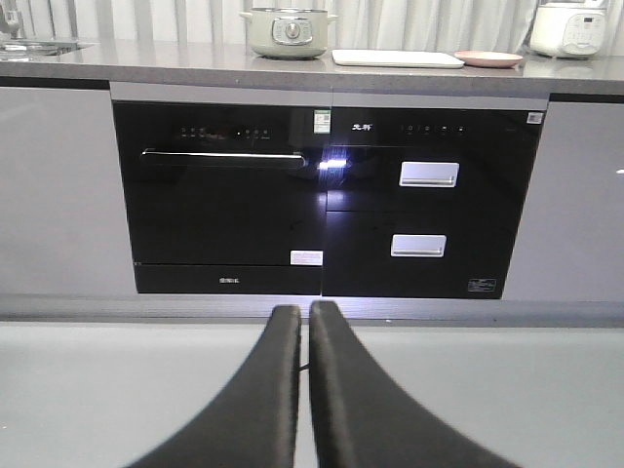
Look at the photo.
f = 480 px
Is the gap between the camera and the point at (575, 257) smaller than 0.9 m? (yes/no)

No

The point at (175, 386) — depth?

Approx. 1.33 m

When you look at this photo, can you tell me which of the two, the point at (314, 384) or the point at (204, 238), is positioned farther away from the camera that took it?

The point at (204, 238)

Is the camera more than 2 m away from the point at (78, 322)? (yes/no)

No

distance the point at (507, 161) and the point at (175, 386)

Approx. 1.12 m

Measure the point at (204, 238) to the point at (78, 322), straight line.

Approx. 0.52 m

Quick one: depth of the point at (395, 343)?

Approx. 1.53 m

